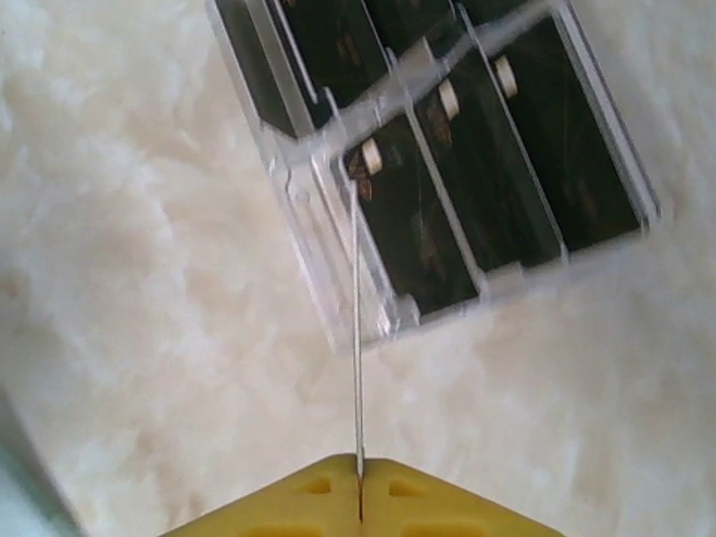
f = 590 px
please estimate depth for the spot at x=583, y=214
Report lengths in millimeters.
211 millimeters
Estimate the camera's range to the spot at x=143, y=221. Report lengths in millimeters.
285 millimeters
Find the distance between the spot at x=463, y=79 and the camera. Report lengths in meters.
0.224 meters
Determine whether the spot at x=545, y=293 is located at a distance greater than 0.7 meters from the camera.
No
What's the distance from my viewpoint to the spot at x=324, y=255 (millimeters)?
298 millimeters
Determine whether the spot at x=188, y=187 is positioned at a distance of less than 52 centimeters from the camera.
Yes
